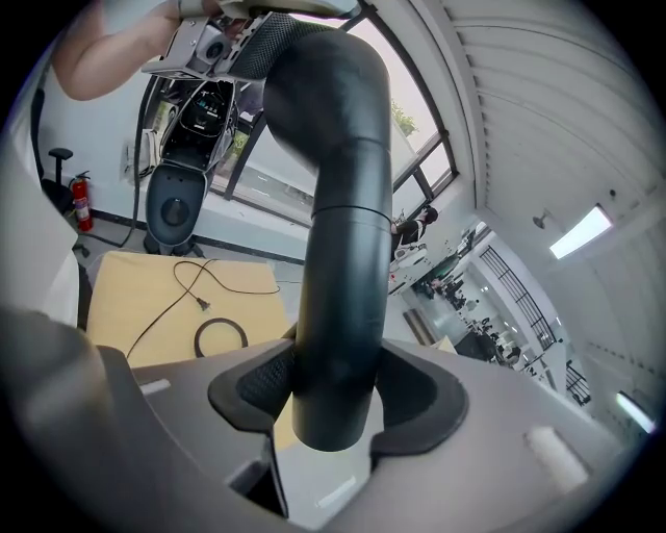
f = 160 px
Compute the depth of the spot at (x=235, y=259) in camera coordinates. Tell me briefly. Around 1.42 m.
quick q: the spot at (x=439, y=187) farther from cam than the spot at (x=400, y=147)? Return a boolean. True
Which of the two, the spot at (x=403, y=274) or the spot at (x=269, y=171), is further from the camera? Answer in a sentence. That's the spot at (x=403, y=274).
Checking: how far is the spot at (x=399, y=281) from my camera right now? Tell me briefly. Around 2.67 m.
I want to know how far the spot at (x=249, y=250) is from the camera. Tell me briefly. Roughly 1.54 m from the viewpoint.
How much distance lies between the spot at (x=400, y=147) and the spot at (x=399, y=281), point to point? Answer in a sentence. It comes to 2.08 m.
